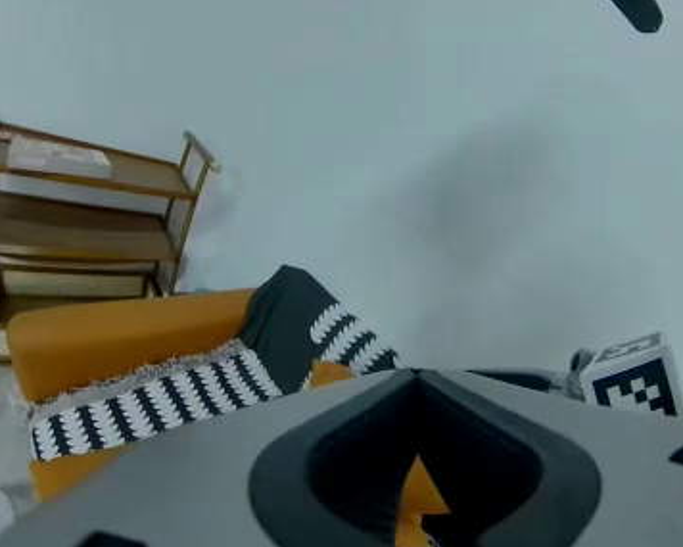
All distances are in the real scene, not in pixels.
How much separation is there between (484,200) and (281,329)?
1.940 feet

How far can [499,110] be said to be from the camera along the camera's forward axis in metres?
0.479

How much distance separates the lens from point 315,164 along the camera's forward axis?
0.798 m

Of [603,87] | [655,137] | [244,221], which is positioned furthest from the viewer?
[244,221]

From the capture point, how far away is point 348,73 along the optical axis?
2.330 ft

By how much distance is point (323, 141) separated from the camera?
0.776 meters

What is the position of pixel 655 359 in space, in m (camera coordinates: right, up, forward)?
(0.193, -0.067, 0.117)

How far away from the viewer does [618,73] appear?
0.312 meters

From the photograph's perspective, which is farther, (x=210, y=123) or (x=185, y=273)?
(x=185, y=273)

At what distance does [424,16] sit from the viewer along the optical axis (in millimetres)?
553

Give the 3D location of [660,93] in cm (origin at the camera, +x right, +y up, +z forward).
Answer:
(59.3, 33.5, 26.6)

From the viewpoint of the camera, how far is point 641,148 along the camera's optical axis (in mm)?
316

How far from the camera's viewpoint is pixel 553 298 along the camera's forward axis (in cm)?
46.0

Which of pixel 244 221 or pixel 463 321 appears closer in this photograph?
pixel 463 321

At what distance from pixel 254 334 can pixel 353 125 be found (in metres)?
0.619

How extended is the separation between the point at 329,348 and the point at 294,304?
0.152 metres

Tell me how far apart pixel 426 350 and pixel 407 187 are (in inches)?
14.93

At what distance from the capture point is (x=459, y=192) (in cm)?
55.6

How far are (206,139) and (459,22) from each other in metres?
0.992

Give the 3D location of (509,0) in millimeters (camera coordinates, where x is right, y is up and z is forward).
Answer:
(355, 641, 418)

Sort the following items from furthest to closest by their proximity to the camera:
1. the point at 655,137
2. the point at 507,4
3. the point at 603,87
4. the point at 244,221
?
the point at 244,221 > the point at 507,4 > the point at 603,87 > the point at 655,137

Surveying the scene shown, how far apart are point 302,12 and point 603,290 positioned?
1251 millimetres

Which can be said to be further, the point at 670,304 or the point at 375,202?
the point at 375,202
